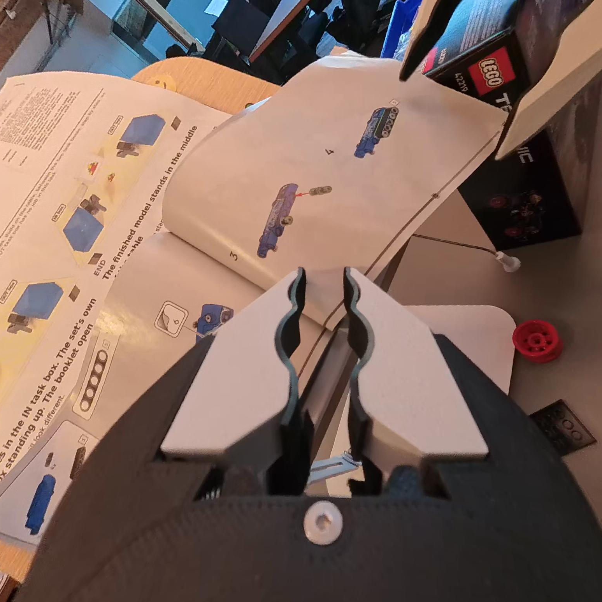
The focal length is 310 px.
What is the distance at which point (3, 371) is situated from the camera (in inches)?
8.14

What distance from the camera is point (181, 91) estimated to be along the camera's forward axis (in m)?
0.238

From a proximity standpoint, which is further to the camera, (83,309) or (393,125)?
(83,309)

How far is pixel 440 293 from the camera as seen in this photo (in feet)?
1.107

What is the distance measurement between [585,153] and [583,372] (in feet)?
0.618

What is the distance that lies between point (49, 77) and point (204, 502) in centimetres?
38.1

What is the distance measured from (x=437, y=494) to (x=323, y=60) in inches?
9.84

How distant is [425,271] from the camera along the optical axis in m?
0.366

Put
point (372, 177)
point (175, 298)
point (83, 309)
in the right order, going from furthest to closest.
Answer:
point (83, 309)
point (175, 298)
point (372, 177)

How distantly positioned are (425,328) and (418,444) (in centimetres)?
4.1

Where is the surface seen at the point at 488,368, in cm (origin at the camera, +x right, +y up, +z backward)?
(16.8, -6.0, -26.4)

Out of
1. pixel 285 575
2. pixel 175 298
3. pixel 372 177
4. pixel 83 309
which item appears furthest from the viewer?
pixel 83 309

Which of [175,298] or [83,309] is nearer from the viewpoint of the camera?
[175,298]

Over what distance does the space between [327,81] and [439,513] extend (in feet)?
0.754

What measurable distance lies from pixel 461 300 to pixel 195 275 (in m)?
0.264

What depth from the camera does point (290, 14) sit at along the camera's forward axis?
179.2cm

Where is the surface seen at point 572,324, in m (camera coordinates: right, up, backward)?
(0.219, -0.019, -0.233)

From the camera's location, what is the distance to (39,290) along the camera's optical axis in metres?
0.216

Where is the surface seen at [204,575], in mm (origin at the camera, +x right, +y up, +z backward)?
(-13, -38, -45)

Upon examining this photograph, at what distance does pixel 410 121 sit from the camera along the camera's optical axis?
17.2 cm

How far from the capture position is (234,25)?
102.47 inches

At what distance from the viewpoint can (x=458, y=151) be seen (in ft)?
0.518
